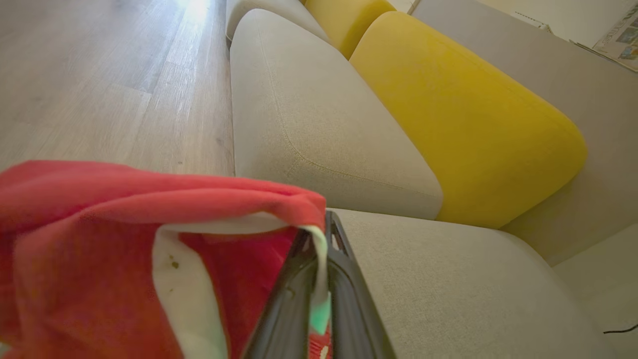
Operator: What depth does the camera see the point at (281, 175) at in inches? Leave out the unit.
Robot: 18.6
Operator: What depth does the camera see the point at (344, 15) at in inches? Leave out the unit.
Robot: 60.4
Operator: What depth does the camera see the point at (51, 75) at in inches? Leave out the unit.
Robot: 28.9
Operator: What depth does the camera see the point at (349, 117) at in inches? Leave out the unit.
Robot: 26.4
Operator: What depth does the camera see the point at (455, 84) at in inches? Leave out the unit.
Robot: 32.5
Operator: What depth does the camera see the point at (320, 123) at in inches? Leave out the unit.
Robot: 22.4
